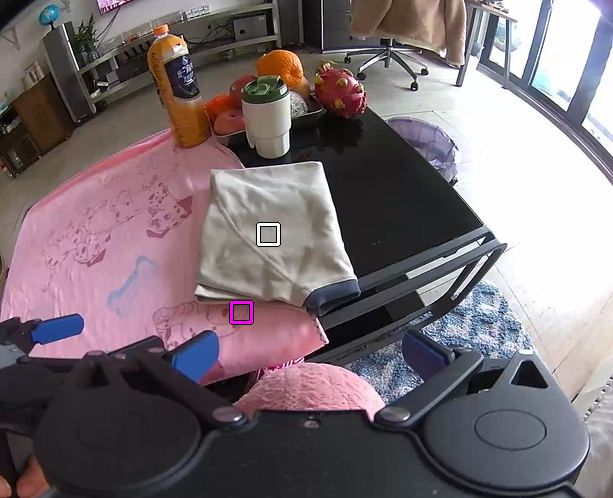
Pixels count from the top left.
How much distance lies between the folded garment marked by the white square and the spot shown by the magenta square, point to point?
11.7 cm
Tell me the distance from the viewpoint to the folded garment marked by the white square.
39.5 cm
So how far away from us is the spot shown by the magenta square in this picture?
34.4 cm
